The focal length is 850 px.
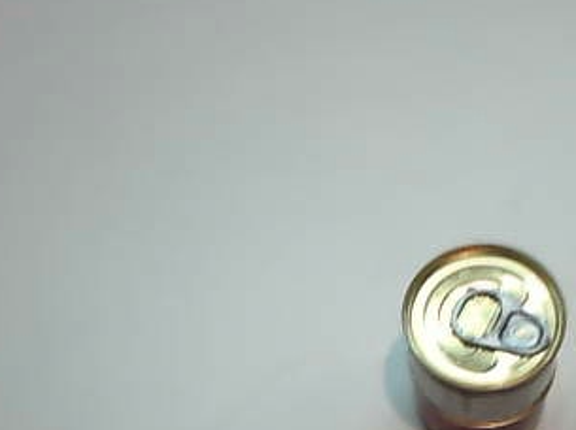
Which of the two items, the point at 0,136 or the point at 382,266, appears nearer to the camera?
the point at 382,266

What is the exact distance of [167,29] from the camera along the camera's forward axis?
1.572ft

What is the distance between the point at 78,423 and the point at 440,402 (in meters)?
0.160

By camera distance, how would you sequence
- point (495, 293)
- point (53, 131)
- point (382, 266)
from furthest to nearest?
point (53, 131) → point (382, 266) → point (495, 293)

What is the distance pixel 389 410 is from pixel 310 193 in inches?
4.53

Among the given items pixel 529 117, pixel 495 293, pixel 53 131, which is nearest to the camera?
pixel 495 293

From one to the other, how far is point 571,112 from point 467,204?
0.071 m

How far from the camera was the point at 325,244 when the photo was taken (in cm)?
39.1

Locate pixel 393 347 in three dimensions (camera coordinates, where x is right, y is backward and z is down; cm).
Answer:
(4.5, -35.7, 5.6)

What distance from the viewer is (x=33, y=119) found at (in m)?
0.460

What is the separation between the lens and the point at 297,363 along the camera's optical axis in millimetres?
361

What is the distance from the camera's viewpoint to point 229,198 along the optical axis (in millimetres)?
413

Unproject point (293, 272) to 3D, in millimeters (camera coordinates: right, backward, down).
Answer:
(2, -385, 26)

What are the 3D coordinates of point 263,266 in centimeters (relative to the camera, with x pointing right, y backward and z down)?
(-1.1, -38.9, 2.4)

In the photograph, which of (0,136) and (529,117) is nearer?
(529,117)

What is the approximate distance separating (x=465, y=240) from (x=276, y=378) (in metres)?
0.104

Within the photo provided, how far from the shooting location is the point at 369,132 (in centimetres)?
42.0

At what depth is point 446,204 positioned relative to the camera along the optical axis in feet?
1.284

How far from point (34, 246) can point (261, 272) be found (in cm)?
11.1

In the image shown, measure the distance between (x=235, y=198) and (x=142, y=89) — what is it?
0.088 meters

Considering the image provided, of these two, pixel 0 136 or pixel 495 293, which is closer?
pixel 495 293

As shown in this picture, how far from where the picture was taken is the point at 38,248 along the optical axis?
416 millimetres

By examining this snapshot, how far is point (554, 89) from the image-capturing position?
416mm
